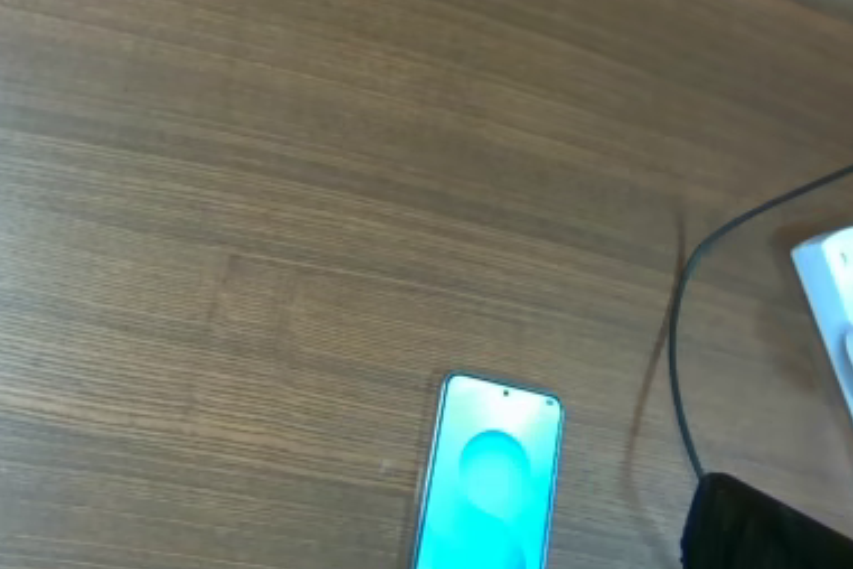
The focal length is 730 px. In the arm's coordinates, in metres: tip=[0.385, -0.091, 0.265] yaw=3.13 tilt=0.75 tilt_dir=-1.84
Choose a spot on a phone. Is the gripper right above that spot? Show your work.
Phone: pixel (484, 514)
Going straight down, the gripper lands at: (207, 465)
Gap right in the image: about 0.143 m
Gap up in the image: about -0.022 m
Image right, in the arm's axes = (cos(yaw), sin(yaw)) = (cos(3.13), sin(3.13)) = (-1.000, 0.012)
Image up, in the arm's axes = (-sin(yaw), cos(yaw)) = (-0.012, -1.000)
Move = gap right * image right + gap up * image up = 0.143 * (-1.000, 0.012) + (-0.022) * (-0.012, -1.000) = (-0.143, 0.024) m
New position = tip + move = (0.385, -0.091) + (-0.143, 0.024) = (0.242, -0.067) m
Length of the move = sqrt((-0.143)^2 + 0.024^2) = 0.145 m
Lined up (within 0.02 m)? 0.145 >= 0.02, so no
